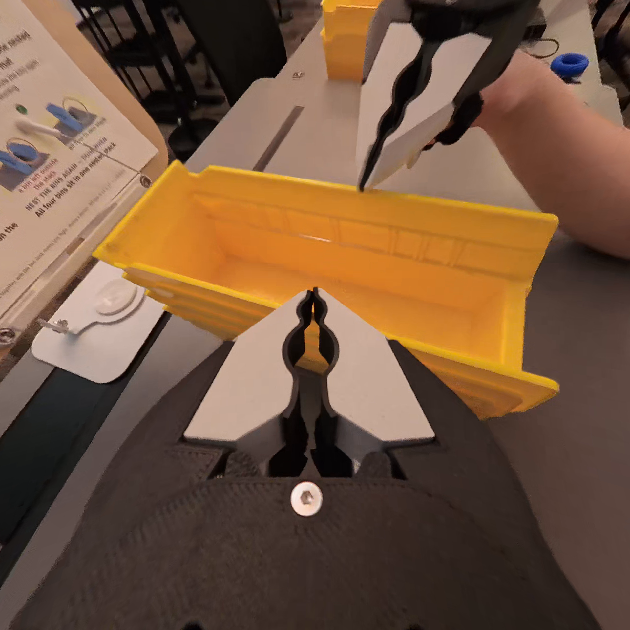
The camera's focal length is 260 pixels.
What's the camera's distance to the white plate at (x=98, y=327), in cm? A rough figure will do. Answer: around 37 centimetres
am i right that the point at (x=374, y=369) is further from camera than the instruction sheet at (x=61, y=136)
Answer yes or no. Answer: no
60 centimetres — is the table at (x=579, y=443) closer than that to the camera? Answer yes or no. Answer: yes
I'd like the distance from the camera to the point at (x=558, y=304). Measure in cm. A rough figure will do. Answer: around 31 centimetres
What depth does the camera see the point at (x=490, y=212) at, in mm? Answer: around 164 millimetres
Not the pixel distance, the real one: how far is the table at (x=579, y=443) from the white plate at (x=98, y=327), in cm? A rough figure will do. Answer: around 58 centimetres
